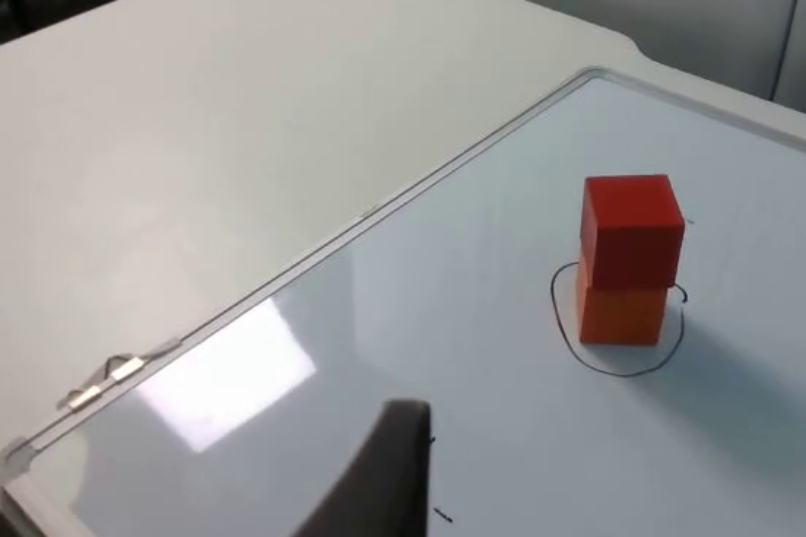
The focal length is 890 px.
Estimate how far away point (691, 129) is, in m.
0.760
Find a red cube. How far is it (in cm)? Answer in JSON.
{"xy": [631, 219], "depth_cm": 50.0}
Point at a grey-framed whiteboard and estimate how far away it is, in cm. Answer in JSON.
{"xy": [745, 445], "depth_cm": 50.3}
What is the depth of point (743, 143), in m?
0.740
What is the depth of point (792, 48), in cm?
83.5
